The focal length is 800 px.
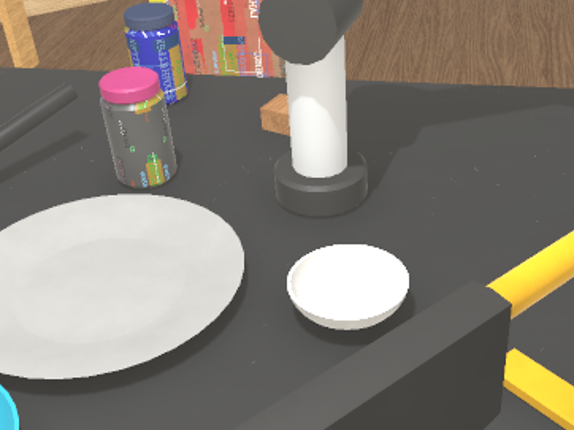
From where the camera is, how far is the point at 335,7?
0.667 m

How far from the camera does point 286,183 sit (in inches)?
30.43

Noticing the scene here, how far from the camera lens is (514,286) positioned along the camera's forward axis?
0.377 metres

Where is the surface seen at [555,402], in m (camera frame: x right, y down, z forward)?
(0.187, 0.130, 0.545)

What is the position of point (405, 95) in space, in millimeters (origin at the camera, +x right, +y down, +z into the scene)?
(145, -145, 987)

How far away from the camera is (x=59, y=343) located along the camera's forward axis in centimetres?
64.5

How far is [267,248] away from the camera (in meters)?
0.742

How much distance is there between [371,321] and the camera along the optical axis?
0.613 meters

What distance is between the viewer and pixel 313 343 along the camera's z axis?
630 mm

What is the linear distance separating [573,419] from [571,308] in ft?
0.439

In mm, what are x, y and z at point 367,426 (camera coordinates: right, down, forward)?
(33, 88, 330)

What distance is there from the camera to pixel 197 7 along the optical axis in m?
2.628

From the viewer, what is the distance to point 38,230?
0.767 metres
